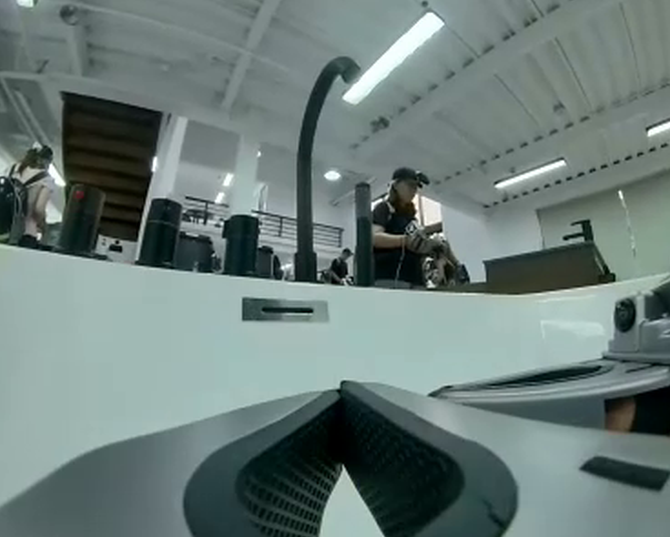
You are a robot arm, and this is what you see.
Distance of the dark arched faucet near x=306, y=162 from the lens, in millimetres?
approx. 414mm
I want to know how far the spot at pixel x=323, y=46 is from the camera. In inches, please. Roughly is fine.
approx. 81in
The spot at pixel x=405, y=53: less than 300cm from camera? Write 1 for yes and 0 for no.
1
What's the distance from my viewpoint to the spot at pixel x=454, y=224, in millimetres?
approx. 5864mm
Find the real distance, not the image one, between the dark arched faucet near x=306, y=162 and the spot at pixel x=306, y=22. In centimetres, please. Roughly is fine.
approx. 237cm
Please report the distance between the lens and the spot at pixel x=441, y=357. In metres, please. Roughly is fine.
approx. 0.45m
